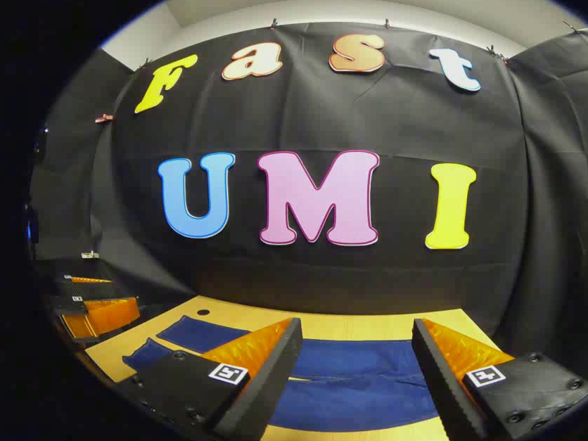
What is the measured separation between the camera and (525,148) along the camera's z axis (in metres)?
0.46

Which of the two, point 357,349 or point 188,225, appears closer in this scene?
point 357,349

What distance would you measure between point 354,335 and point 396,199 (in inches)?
18.79

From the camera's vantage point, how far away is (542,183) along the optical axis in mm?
420

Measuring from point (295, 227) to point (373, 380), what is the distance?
508 mm

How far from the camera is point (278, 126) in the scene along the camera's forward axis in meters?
0.65

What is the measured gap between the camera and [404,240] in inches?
23.75

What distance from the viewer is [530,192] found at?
0.48 meters

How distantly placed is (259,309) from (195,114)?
2.755 feet

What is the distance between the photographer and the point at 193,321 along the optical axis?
660 mm

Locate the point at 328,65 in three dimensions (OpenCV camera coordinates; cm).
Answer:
(7.1, -60.8, 60.6)

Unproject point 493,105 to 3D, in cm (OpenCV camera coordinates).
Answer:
(69.1, -50.6, 47.9)

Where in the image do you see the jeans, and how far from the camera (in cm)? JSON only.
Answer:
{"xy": [354, 384], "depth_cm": 34.7}

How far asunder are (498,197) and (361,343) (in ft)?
2.31

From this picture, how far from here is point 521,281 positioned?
1.665ft

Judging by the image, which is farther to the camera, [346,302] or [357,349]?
[346,302]

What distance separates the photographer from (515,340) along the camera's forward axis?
44.6 cm
